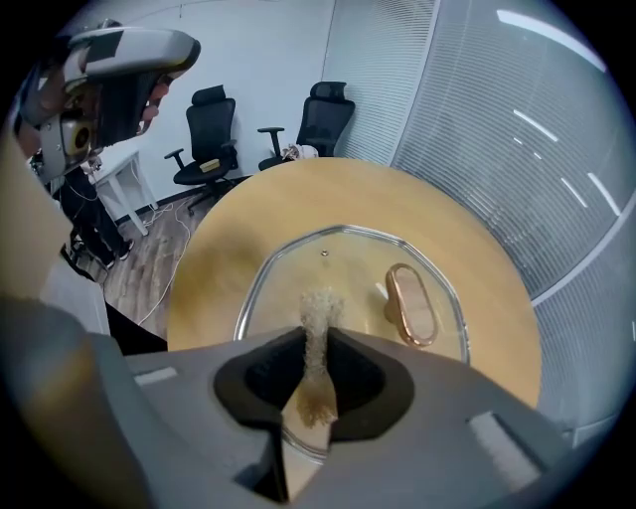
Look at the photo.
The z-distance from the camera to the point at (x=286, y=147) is 1181 mm.
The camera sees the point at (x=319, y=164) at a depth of 463 mm.
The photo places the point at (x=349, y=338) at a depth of 83 mm.
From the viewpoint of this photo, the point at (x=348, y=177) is 426 mm away.
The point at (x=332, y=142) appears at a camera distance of 872 mm.
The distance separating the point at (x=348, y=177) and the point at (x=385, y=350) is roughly 462 mm.
